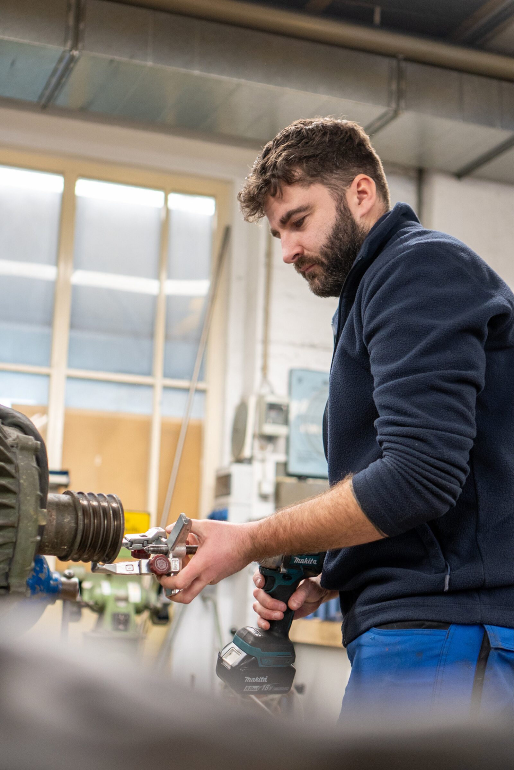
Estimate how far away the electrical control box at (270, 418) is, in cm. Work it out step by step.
Edge pixels: (272, 395), (272, 436)
Real size ≈ 22.1 cm
Size in the image = 436 − 395 = 41 px
Focal length ≈ 800 px
Distance = focal length × real size / size in the image = 800 × 22.1 / 41 = 431.2 cm
